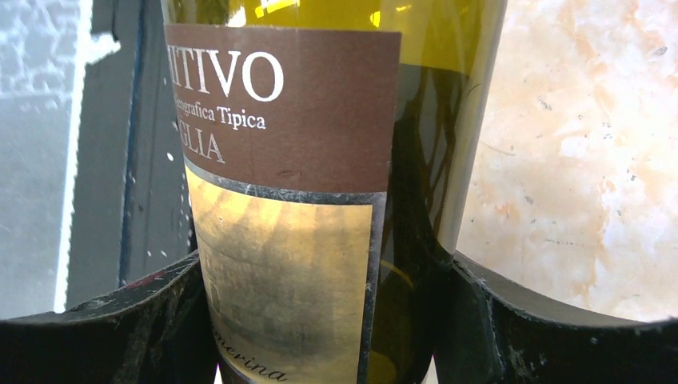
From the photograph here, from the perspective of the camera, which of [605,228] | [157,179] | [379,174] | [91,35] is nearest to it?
[379,174]

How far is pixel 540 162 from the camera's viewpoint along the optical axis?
216mm

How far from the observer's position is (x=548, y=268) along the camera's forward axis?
0.690ft

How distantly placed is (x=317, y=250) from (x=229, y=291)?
2.6cm

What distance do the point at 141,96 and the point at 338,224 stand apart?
29.3 centimetres

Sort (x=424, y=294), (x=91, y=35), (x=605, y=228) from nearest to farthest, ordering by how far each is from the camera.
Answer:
(x=424, y=294), (x=605, y=228), (x=91, y=35)

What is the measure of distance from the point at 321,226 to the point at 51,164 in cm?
35.0

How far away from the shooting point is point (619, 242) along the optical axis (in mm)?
202

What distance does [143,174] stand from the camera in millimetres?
283

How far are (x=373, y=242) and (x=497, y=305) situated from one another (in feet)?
0.116

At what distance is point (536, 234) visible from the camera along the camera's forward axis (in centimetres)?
21.3

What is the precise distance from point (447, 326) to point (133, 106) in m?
0.299

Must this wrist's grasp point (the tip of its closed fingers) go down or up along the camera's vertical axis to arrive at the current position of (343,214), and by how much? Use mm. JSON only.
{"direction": "up", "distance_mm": 17}

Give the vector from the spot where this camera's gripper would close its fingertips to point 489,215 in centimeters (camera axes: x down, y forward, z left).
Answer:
(-0.7, 7.2, -10.0)

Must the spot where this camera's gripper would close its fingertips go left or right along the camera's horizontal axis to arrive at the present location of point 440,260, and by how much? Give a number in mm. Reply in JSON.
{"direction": "right", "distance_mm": 29}

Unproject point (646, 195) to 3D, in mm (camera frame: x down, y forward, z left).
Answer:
(1, 201, -180)

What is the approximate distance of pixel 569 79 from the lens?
0.704 feet

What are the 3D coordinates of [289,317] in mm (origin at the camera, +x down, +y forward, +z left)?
(26, 73, 10)

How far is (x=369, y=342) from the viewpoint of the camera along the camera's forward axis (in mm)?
78

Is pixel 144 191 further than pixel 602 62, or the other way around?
pixel 144 191

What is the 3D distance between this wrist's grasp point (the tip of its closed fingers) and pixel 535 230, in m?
0.141

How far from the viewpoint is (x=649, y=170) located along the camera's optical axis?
0.201 meters

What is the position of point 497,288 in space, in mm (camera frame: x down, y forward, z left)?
(24, 89, -41)

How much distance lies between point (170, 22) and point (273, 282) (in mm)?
52

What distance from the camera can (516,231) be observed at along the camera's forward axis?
0.709 feet

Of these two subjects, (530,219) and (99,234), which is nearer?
(530,219)

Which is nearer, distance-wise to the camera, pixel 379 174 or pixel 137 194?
pixel 379 174
